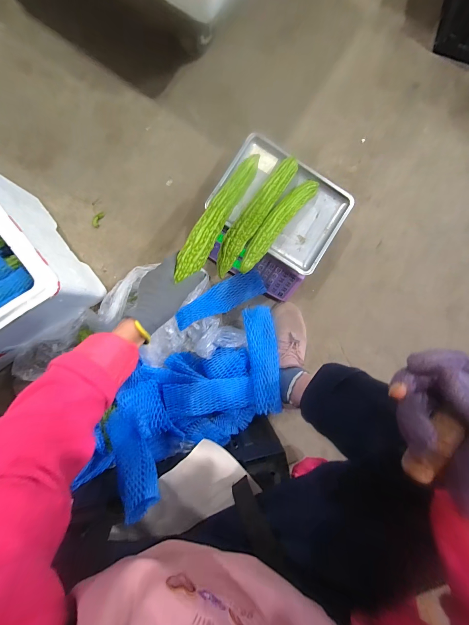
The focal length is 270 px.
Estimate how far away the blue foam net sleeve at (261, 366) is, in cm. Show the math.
Endpoints: (258, 305), (272, 414)
True size ~ 24.8 cm
Size in pixels = sqrt((272 - 258)**2 + (414 - 305)**2) = 110 px
Depth = focal length * true size / size in pixels = 270 * 24.8 / 110 = 60.9 cm
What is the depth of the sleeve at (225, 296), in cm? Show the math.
Endpoints: (176, 321), (261, 277)
True size ~ 22.3 cm
Size in pixels = sqrt((261 - 176)**2 + (321 - 277)**2) = 96 px
Depth = focal length * true size / size in pixels = 270 * 22.3 / 96 = 62.7 cm
